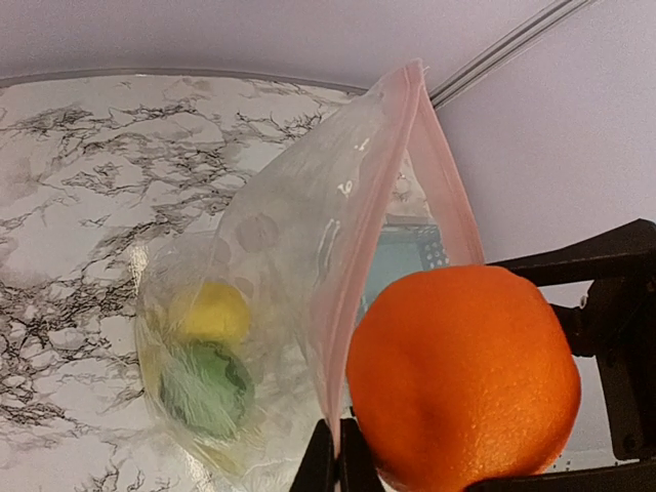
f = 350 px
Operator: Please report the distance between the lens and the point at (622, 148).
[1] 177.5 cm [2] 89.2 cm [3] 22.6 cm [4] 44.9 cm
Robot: [4] 44.9 cm
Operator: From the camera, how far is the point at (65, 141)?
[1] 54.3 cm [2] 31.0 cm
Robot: [2] 31.0 cm
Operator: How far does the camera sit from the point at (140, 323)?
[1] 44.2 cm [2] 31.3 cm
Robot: [2] 31.3 cm
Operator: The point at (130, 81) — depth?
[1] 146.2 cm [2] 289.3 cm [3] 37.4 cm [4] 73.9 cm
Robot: [3] 37.4 cm
